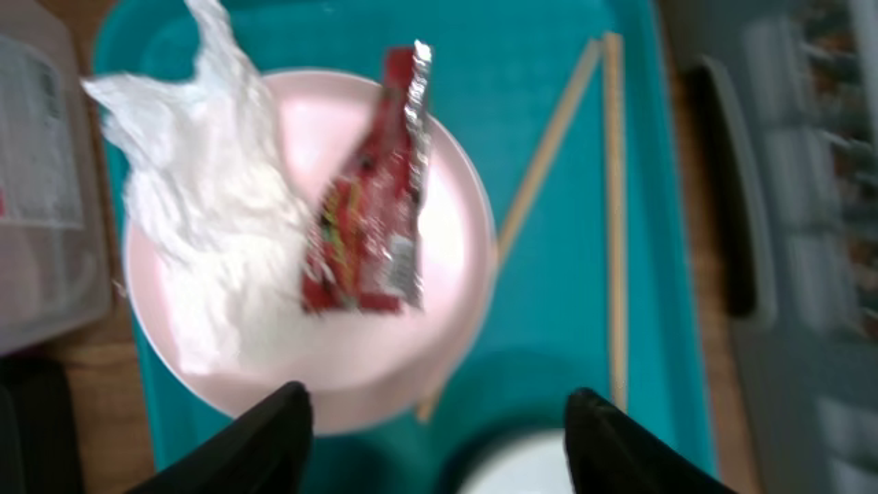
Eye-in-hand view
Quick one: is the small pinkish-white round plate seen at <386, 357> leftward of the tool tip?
Yes
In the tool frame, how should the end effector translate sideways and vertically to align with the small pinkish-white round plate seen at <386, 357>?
Left by 1.2 inches; down by 3.6 inches
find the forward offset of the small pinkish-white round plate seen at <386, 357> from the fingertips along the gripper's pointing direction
Around 5.0 inches
